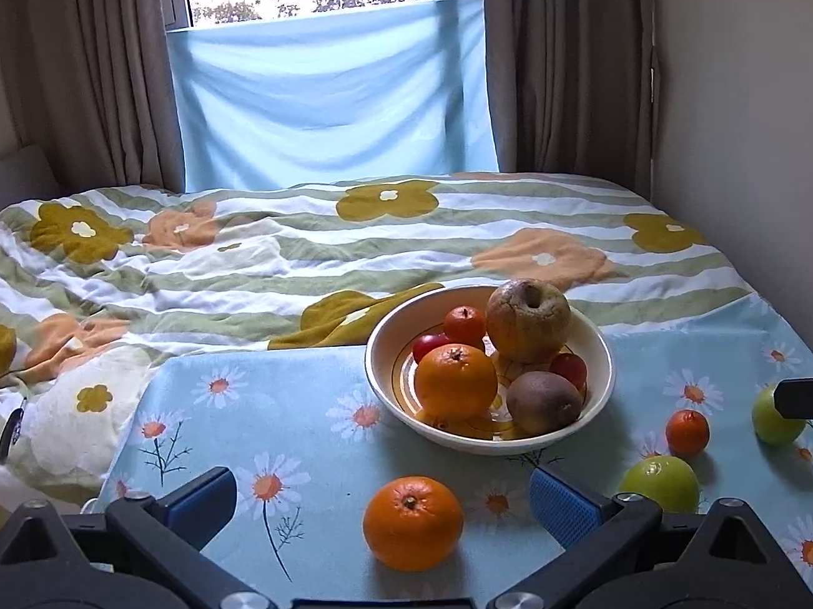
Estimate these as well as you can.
> Let me know the depth of the bowl.
38.6 centimeters
> From this photo, how wide is the orange at (412, 525)?
5.6 centimeters
